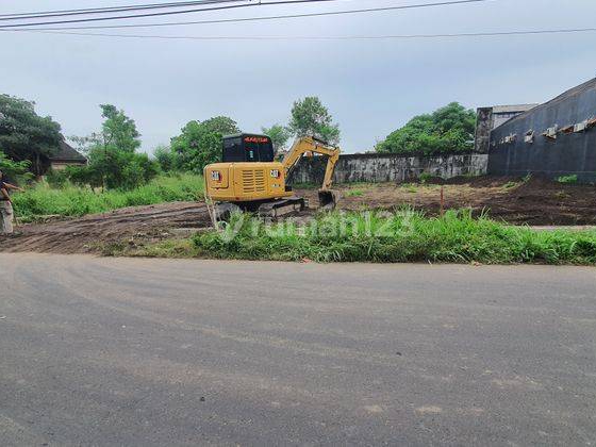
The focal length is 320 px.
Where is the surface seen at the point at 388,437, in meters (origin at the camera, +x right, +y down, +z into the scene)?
(0.50, 1.18, 1.75)

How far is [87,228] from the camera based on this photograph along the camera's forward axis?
966 cm

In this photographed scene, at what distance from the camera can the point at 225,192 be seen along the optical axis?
9036mm

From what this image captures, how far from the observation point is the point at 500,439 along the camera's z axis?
1677 mm

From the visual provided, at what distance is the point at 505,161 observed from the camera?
2137cm

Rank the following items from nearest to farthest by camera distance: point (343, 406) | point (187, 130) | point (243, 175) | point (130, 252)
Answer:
point (343, 406)
point (130, 252)
point (243, 175)
point (187, 130)

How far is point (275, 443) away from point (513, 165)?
2372 cm

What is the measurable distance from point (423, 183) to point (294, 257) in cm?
1795

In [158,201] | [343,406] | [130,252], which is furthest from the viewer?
[158,201]

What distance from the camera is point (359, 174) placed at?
79.8 feet

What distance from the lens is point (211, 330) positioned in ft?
10.2

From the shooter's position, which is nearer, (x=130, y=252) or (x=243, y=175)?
(x=130, y=252)

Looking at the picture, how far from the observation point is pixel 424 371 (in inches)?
90.7

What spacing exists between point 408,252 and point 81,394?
14.6 feet

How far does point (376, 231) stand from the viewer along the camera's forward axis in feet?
19.0

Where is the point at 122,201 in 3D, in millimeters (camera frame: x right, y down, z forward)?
(-8294, -1048, 15704)

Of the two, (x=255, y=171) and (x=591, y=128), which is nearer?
(x=255, y=171)

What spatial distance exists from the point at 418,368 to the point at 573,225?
7.19 m

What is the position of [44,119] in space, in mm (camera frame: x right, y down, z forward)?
(-22017, -9048, 29051)

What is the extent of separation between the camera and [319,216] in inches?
337

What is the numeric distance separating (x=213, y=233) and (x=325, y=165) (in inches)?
733

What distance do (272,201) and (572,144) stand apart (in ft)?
48.5

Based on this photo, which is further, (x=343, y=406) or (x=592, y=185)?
(x=592, y=185)
